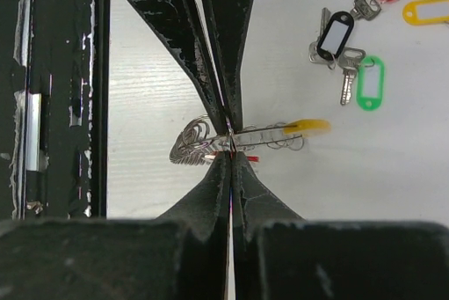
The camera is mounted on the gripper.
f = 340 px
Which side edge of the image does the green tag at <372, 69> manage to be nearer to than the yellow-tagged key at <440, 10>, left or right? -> Left.
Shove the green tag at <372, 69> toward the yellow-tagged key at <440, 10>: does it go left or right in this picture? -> Right.
